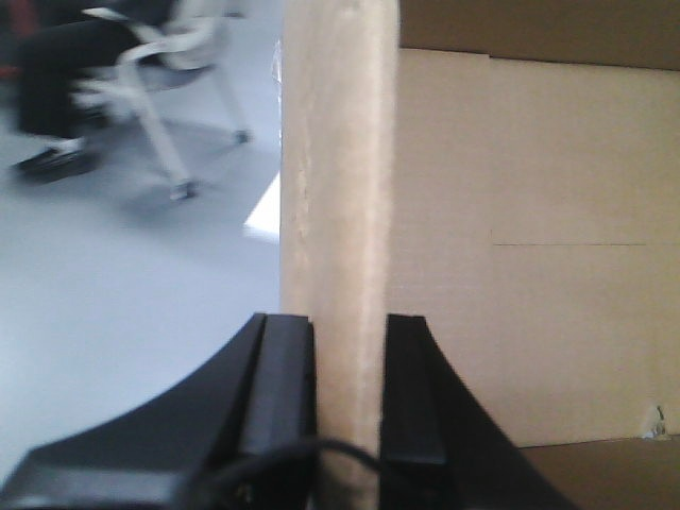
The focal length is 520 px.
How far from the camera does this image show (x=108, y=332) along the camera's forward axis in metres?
1.589

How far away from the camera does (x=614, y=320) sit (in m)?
0.354

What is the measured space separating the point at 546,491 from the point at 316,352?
0.043m

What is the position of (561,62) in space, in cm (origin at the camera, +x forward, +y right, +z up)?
(37.6, 16.7, 12.0)

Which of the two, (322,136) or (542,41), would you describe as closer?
(322,136)

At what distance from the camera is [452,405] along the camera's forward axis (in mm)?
83

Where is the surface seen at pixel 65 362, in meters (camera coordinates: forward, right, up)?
(1.518, -0.755, -0.381)

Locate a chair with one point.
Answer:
[159,74]

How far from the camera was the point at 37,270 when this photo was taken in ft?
5.616

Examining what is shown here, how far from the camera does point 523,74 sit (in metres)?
0.369

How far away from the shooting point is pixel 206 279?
5.072 feet

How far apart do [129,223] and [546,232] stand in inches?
69.23

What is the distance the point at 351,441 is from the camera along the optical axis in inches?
3.03

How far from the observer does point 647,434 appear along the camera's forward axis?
345mm

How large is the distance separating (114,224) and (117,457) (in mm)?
1841

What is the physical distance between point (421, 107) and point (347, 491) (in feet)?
0.996

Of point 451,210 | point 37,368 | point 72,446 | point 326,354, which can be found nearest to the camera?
point 72,446

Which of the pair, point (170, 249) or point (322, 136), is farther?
point (170, 249)
